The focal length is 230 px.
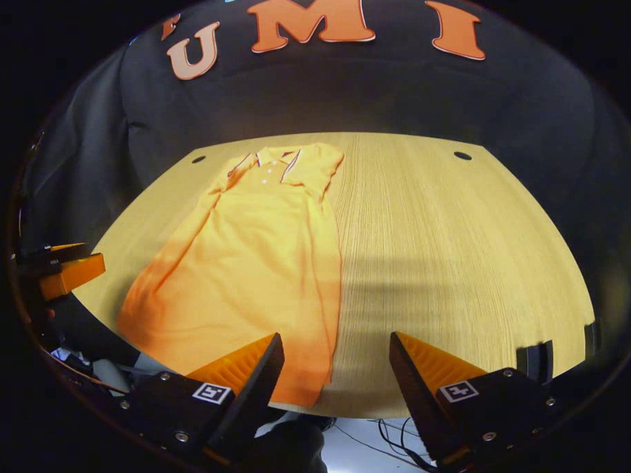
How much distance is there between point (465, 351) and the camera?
6.16 inches

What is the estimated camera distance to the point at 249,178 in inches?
17.93

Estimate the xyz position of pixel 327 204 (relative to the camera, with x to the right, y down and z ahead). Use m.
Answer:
(0.019, -0.058, 0.348)

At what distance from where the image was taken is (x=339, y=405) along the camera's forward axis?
5.58 inches

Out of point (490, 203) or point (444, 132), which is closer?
point (490, 203)

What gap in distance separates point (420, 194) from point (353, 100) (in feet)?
1.367

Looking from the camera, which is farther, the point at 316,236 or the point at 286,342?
the point at 316,236

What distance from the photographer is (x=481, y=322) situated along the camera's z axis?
17.4 centimetres

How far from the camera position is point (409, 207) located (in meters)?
0.327

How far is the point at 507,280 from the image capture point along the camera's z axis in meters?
0.203

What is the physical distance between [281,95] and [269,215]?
503 mm

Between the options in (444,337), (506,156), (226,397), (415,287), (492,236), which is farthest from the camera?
(506,156)

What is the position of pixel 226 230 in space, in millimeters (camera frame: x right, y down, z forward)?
(-140, -11, 324)

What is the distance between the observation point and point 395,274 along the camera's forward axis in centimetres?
24.3

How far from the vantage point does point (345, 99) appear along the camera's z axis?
526 mm

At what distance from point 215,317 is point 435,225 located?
0.326 metres

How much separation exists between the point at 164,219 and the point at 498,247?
0.618 m

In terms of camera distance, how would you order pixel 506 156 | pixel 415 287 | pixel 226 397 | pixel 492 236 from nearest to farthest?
pixel 226 397
pixel 415 287
pixel 492 236
pixel 506 156

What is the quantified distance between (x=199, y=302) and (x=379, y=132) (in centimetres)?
68.7

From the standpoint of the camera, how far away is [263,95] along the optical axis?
1.798 ft

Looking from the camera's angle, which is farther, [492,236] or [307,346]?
[492,236]

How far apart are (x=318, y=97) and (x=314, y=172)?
1.153 feet

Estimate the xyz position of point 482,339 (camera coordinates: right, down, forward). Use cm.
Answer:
(17.7, 12.4, 16.0)
